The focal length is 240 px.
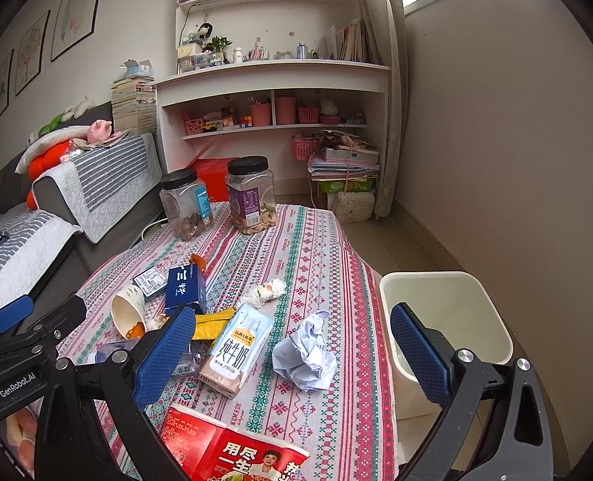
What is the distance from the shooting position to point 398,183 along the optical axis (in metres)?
1.102

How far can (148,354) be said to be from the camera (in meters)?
0.066

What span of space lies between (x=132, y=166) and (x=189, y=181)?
0.698m

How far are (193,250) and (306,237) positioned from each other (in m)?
0.255

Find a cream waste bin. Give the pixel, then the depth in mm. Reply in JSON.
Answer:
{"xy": [446, 328], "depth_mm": 435}

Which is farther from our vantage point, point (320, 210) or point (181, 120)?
point (181, 120)

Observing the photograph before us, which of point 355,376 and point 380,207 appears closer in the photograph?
point 355,376

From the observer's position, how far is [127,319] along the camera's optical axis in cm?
28.4

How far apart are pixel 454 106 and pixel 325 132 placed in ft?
2.011

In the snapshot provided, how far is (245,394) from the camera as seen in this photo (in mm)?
240

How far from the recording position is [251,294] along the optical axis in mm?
352

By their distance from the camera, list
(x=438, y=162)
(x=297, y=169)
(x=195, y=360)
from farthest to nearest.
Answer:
(x=297, y=169) → (x=438, y=162) → (x=195, y=360)

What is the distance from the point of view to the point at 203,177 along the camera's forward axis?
1.016 m

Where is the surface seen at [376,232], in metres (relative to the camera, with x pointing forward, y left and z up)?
(1.051, -0.365, 0.037)

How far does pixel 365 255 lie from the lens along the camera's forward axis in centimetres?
91.7

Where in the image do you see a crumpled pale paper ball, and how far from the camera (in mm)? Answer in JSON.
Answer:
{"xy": [306, 355], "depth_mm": 217}

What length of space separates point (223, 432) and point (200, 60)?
54.33 inches

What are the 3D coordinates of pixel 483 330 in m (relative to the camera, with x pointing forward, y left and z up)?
(0.317, -0.345, -0.166)

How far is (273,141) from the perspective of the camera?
1.304 metres
